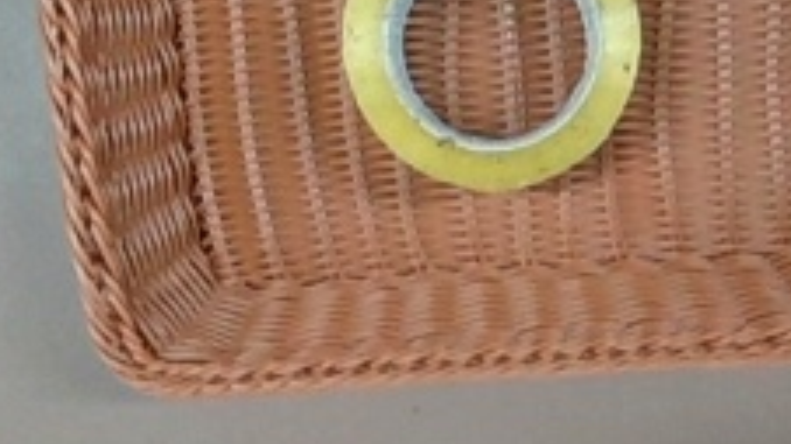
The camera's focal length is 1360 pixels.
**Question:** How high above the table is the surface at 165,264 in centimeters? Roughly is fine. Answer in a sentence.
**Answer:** Its height is 3 cm.

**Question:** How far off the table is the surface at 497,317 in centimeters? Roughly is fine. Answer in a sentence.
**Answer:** Its height is 3 cm.

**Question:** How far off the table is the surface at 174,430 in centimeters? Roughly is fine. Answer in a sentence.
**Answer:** Its height is 0 cm.

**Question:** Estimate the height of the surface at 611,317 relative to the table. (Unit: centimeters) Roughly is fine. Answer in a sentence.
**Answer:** It's 4 cm up.

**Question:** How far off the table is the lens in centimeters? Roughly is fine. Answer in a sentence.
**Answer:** It's 58 cm up.

